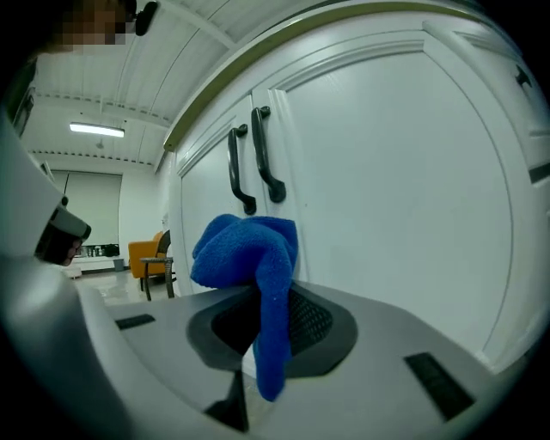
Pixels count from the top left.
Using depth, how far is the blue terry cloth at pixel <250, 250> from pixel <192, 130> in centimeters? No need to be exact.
34 cm.
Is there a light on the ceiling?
Yes, a bright light is on the ceiling.
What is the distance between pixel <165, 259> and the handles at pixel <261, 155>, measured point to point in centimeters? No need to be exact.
56 cm.
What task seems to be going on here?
The gripper seems to be holding a blue cloth near a white cabinet, perhaps to wipe it.
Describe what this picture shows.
A wide-angle view shows a blue cloth at a grey and black gripper in front of white cabinet doors with dark handles, with an orange chair in the room behind.
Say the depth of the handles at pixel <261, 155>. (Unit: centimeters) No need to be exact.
11 cm.
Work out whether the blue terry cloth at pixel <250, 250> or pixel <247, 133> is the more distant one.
Pixel <247, 133>.
